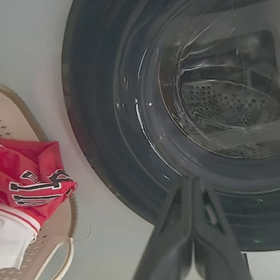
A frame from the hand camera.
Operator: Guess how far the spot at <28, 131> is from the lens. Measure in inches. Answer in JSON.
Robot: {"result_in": 16.7}
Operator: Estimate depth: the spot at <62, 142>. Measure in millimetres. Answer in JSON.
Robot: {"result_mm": 441}
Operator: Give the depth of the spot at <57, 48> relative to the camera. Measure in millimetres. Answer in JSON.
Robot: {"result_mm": 377}
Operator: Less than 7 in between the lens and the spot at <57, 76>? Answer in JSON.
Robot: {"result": false}
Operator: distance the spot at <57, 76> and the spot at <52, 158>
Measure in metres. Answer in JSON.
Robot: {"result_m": 0.105}
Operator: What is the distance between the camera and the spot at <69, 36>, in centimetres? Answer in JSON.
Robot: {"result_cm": 35.3}
